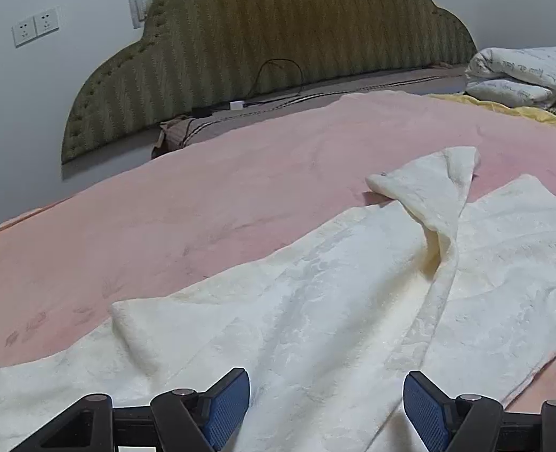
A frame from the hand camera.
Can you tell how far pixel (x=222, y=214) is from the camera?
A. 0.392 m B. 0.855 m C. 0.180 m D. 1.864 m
A.
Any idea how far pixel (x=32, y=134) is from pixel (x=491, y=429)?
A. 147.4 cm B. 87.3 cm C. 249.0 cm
A.
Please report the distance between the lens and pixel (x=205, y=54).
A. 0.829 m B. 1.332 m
B.
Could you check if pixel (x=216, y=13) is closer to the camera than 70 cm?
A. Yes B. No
B.
